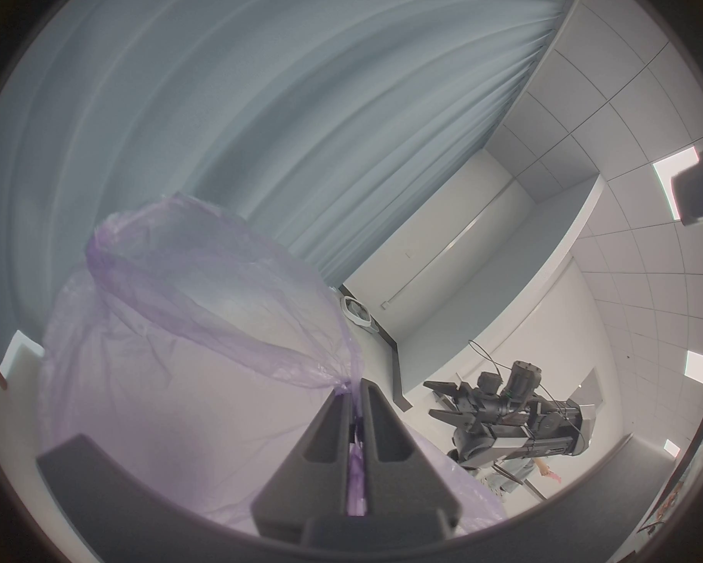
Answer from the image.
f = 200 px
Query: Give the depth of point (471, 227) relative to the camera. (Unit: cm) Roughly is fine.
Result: The camera is 213 centimeters from point (471, 227).
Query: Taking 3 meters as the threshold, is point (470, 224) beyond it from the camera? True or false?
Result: false
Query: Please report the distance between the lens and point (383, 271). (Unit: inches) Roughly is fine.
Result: Approximately 91 inches.
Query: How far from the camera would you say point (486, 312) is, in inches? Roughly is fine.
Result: About 54 inches.
